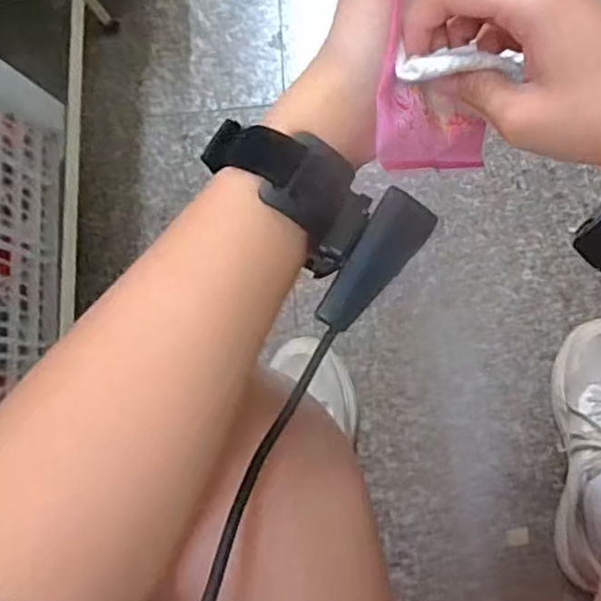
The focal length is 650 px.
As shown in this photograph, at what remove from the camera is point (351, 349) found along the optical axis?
0.77m

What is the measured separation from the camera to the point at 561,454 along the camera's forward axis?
0.69 meters

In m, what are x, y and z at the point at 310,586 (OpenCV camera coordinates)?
(0.011, 0.122, 0.319)

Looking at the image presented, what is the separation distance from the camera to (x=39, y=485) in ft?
0.78

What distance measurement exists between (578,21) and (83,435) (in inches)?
9.07

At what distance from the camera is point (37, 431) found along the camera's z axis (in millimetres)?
243

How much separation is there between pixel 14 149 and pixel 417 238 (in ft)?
1.69

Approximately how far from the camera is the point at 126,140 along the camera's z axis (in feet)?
2.77

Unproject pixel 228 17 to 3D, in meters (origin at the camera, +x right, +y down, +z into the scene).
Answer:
(-0.088, -0.379, 0.842)

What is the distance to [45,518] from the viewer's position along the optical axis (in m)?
0.24

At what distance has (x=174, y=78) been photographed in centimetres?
84.4

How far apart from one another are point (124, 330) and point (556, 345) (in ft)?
1.91

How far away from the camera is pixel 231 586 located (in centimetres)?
29.9

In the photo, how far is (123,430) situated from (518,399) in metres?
0.56

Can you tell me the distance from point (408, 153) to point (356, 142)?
0.03 metres

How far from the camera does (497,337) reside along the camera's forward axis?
0.72 m

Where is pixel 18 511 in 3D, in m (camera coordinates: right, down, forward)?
(-0.080, 0.060, 0.236)

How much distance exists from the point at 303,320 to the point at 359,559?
0.43m
